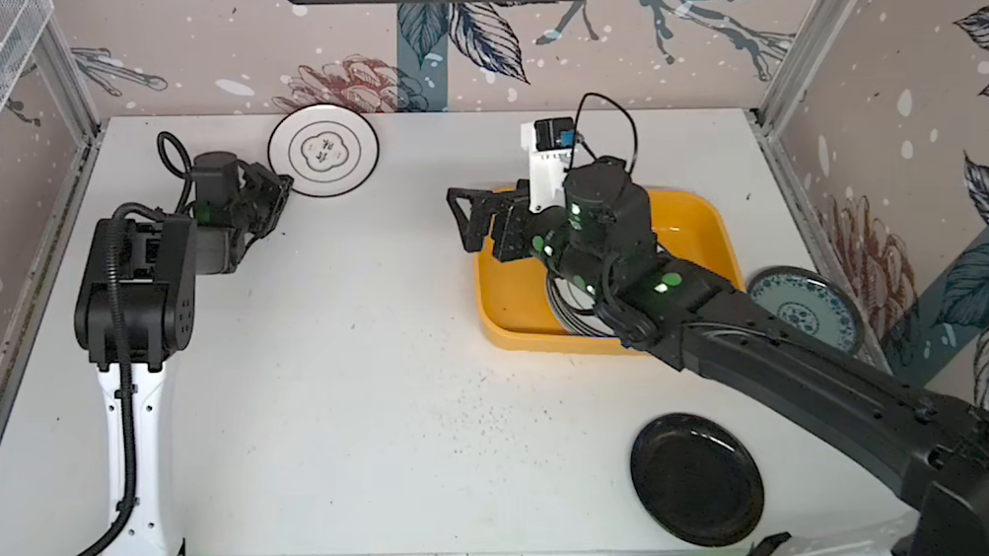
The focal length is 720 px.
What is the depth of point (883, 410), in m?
0.466
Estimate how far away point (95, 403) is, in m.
0.640
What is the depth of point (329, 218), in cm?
108.6
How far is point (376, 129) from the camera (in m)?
1.179
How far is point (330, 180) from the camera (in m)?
1.138
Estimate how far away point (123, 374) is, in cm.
62.9
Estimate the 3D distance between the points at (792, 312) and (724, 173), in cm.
26.0
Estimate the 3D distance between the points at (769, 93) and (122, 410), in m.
1.119
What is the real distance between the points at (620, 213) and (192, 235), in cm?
39.0
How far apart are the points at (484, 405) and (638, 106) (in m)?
0.627
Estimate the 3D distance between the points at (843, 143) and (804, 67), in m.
0.153
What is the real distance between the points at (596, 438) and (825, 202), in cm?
56.1
